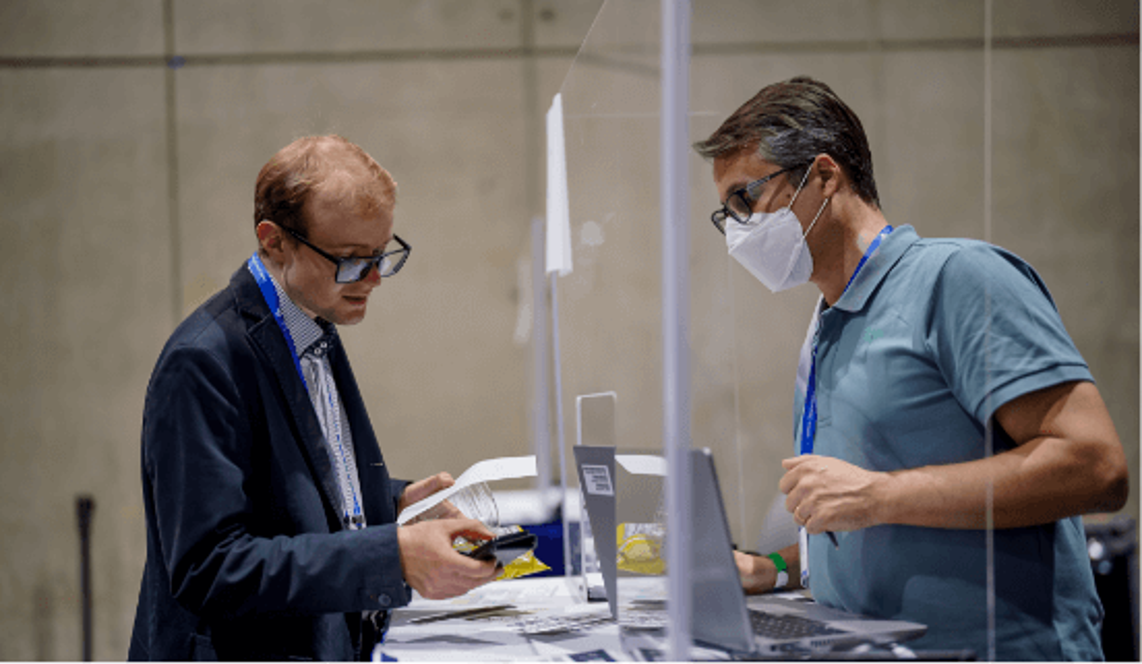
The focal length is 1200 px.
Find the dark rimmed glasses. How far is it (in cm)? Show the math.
Position in the image: (361, 265)
Opposite edges: (280, 226), (402, 265)
Size in pixels = √((402 - 280)² + (265 - 226)²) = 128 px
True size ≈ 17.1 cm
Depth = focal length × true size / size in pixels = 1200 × 17.1 / 128 = 160.3 cm
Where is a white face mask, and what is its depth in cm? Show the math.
Position in the image: (774, 245)
Opposite edges: (762, 282), (809, 166)
Size in pixels = √((809 - 762)² + (282 - 166)²) = 125 px
True size ≈ 15.4 cm
Depth = focal length × true size / size in pixels = 1200 × 15.4 / 125 = 147.8 cm
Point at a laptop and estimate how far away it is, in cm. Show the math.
Position in the image: (729, 596)
Opposite edges: (576, 464), (898, 642)
Size in pixels = √((898 - 576)² + (642 - 464)²) = 368 px
True size ≈ 34.0 cm
Depth = focal length × true size / size in pixels = 1200 × 34.0 / 368 = 110.9 cm
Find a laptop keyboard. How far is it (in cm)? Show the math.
Position in the image: (789, 625)
Opposite edges: (749, 621), (843, 631)
Size in pixels = √((843 - 749)² + (631 - 621)²) = 95 px
True size ≈ 9.0 cm
Depth = focal length × true size / size in pixels = 1200 × 9.0 / 95 = 113.7 cm
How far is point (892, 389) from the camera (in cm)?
129.7
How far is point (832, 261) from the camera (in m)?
1.476
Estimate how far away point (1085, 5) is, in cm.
113.5
